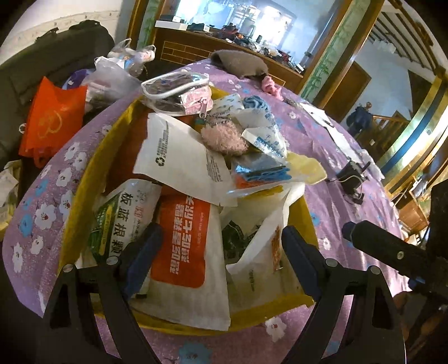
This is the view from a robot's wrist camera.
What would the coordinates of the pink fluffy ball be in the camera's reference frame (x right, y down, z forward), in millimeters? (2, -38, 145)
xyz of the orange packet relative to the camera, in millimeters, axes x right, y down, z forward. (-25, 40, 101)
